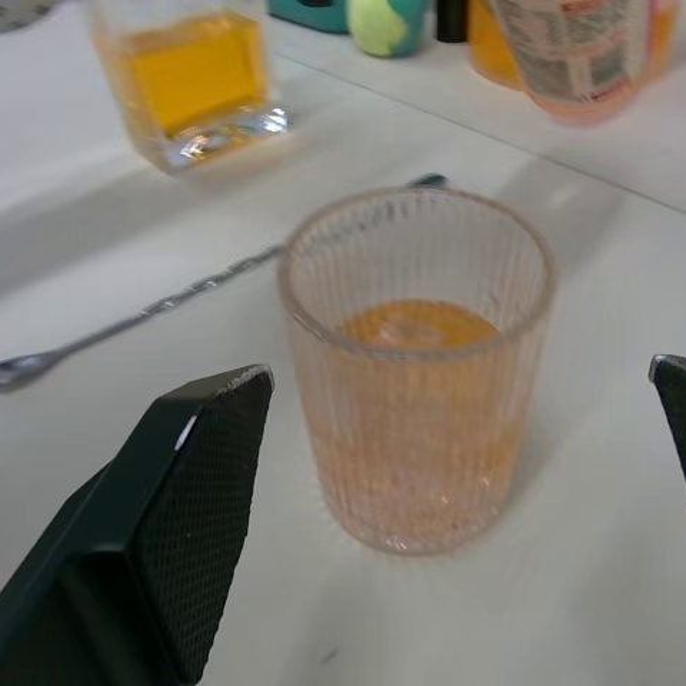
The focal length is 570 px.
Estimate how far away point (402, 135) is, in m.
0.374
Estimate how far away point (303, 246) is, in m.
0.142
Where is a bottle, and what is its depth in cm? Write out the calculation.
Location: (185, 63)
Opposite edges: (111, 90), (268, 55)
Apparent span = √((268 - 111)² + (90 - 55)²) = 161 px
Physical span ≈ 9.1 cm
Distance = focal length × physical span / apparent span = 570 × 9.1 / 161 = 32.2 cm
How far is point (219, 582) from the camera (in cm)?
7.6
